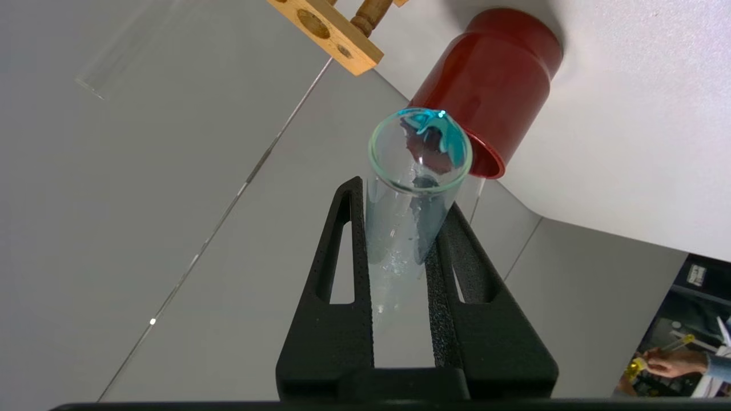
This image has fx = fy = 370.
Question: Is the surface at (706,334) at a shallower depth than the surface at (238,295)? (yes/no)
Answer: no

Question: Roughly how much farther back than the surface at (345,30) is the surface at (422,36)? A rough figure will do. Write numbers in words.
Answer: twelve centimetres

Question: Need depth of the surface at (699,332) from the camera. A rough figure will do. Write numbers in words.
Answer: one hundred eight centimetres

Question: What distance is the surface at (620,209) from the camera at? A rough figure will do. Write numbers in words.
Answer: forty centimetres

